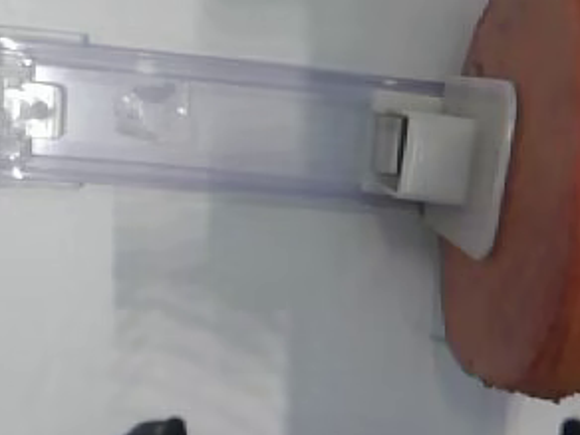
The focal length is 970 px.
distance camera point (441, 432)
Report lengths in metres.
0.273
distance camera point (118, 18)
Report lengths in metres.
0.243
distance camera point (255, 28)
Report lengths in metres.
0.246
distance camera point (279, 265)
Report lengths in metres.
0.259
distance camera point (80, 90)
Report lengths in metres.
0.246
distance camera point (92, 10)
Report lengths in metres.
0.242
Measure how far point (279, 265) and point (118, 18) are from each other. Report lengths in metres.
0.074
